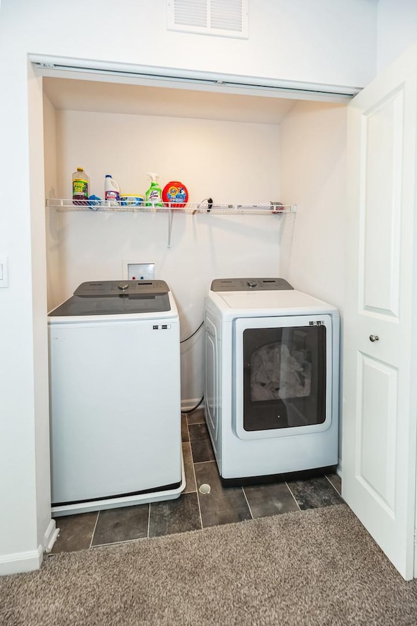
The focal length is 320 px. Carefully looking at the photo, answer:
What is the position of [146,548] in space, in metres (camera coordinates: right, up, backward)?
(-0.28, -1.05, -1.42)

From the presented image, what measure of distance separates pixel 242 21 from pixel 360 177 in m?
0.81

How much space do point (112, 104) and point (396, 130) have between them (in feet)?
6.26

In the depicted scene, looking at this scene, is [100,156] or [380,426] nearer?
[380,426]

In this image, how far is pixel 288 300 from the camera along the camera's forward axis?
198 centimetres

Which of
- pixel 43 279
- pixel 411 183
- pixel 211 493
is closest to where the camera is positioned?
pixel 411 183

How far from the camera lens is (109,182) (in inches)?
87.8

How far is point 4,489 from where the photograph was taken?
129 cm

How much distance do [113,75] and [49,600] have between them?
2.07 meters

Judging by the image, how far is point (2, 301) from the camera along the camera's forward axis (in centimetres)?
125

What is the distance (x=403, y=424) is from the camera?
1246mm

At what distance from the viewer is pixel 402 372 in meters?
1.24

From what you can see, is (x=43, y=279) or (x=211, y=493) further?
(x=211, y=493)

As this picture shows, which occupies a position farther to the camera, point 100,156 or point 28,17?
point 100,156

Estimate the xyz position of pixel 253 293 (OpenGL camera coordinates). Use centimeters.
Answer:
(32, 14, -225)

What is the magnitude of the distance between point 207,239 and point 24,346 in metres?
1.71

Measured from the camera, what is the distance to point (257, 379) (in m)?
1.79

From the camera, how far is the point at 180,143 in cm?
252

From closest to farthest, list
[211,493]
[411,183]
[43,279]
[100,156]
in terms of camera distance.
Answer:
[411,183], [43,279], [211,493], [100,156]

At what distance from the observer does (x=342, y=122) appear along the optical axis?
181 centimetres

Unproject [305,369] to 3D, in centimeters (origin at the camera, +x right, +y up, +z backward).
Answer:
(56, -32, -184)

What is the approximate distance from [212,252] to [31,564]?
218 centimetres

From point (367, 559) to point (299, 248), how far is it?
1.85 metres
